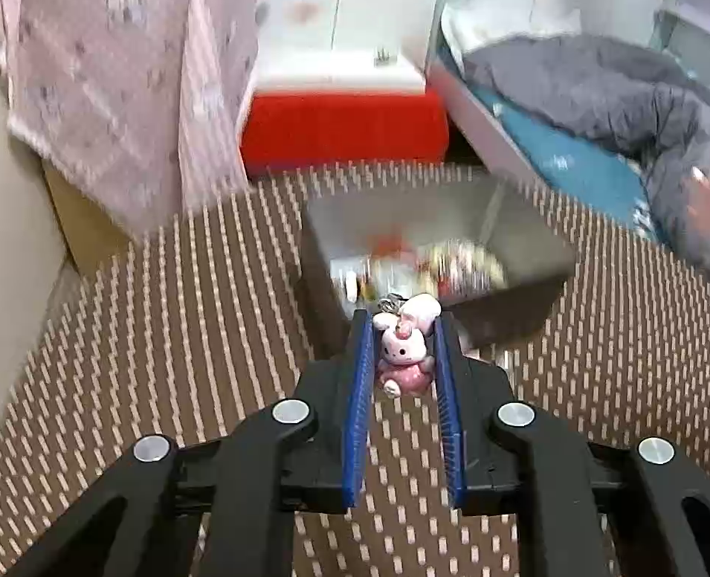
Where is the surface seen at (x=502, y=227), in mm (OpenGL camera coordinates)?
(101, 41, -304)

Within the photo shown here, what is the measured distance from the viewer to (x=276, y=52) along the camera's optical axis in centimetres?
143.7

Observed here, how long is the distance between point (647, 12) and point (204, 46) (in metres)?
1.96

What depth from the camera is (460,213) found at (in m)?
0.31

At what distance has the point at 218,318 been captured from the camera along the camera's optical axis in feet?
0.91

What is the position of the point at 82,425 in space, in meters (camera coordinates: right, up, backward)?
(-0.150, -0.081, -0.213)

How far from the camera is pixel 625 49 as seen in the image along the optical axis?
128.0cm

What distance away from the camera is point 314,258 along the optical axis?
249mm

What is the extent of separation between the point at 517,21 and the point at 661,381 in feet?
5.59

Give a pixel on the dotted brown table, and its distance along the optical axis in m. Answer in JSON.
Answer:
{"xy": [194, 319], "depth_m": 0.274}

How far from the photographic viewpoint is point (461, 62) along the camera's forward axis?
1.34 metres

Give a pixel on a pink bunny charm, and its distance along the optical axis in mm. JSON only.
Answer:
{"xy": [402, 352], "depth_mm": 116}

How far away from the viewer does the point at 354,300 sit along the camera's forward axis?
28.8 centimetres

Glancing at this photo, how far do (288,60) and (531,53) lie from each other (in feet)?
2.68

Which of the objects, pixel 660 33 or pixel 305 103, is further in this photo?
pixel 660 33

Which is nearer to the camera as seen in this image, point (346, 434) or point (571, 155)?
point (346, 434)

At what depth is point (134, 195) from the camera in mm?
946

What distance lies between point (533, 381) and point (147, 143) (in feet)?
2.93

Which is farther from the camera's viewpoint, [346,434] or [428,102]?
[428,102]
